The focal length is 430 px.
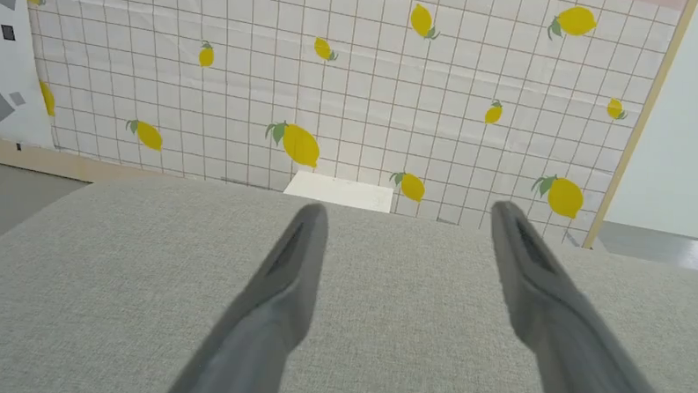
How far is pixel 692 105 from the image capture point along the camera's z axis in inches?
37.33

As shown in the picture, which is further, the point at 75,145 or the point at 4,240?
the point at 75,145

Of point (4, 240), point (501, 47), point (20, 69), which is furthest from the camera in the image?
point (20, 69)

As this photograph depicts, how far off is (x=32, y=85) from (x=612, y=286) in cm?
116.3

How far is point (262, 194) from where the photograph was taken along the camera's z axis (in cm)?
47.1

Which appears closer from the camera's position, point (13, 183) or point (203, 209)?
point (203, 209)

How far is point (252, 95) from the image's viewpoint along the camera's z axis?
92.6 centimetres

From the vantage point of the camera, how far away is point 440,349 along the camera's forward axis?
28.2 cm

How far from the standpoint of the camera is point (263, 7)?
83.8 cm

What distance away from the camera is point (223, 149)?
99.8cm

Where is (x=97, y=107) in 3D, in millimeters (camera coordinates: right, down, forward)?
(-554, -199, 997)

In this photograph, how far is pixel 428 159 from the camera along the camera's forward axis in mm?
926

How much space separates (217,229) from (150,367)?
0.15m

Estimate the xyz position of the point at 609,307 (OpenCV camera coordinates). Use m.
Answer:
(0.215, 0.093, 0.341)

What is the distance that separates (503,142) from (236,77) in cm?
56.8

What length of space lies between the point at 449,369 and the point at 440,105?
68.1cm

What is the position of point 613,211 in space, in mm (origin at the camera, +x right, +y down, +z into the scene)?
(707, 41, 1099)

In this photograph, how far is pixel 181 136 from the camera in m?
1.00

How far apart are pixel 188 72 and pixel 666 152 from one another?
1.14 metres

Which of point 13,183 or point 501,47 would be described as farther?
point 13,183

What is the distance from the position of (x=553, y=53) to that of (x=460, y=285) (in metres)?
0.64

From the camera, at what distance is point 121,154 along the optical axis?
1049 millimetres

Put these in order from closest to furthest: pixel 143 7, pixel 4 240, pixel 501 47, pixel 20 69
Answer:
pixel 4 240
pixel 501 47
pixel 143 7
pixel 20 69
